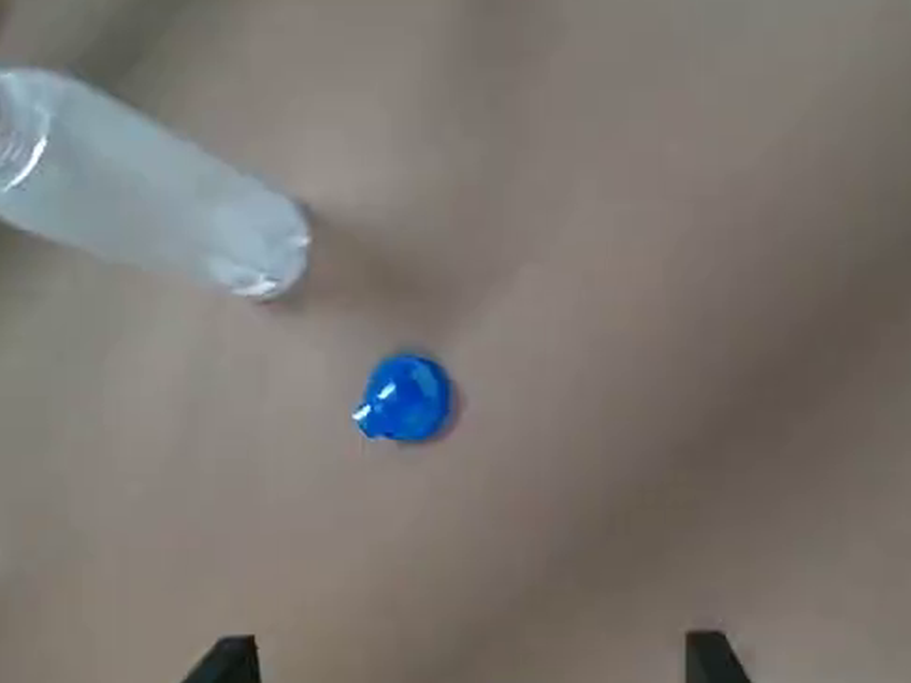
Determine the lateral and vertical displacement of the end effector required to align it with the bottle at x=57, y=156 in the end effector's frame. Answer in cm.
left by 23.3; up by 14.6
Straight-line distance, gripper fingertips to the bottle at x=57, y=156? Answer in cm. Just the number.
36.2
